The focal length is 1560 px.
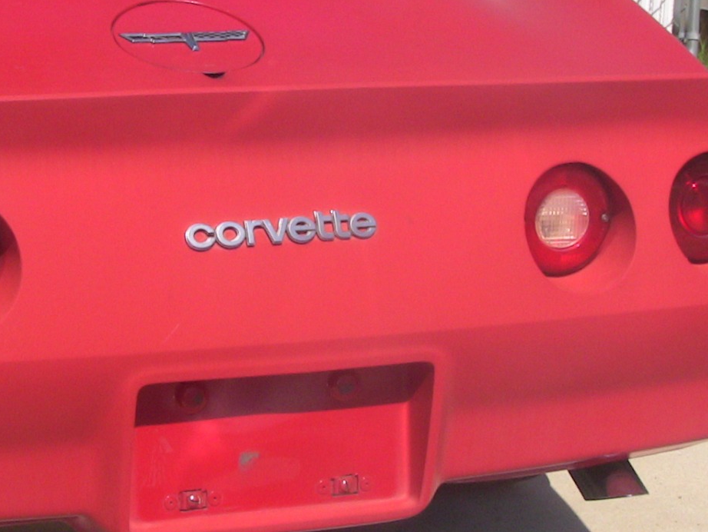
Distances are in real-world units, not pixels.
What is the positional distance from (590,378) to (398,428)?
315 mm

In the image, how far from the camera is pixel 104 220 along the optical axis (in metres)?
2.15

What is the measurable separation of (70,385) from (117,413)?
85 mm

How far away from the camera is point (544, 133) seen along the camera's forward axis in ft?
7.87

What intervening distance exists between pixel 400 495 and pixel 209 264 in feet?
1.67

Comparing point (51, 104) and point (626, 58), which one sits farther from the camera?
point (626, 58)

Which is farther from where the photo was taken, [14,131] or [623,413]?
[623,413]

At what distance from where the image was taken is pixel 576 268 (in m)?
2.46

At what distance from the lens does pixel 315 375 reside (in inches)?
92.6

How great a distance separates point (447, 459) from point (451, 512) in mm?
1214

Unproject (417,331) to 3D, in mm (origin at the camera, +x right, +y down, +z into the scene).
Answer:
(92, 96, 2302)

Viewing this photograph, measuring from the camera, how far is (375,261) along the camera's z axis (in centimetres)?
228

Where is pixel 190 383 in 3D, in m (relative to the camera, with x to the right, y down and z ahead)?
(-0.24, 0.17, 2.27)

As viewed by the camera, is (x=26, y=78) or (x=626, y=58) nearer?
(x=26, y=78)

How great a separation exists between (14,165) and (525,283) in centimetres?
78

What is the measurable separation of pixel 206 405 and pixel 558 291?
0.56 meters

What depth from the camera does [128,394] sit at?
2.18 meters

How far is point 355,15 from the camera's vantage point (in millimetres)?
2731

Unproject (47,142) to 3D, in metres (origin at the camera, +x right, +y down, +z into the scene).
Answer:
(-0.42, -0.17, 2.13)

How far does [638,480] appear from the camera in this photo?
2.77 meters

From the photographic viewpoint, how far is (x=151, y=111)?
2.18 m
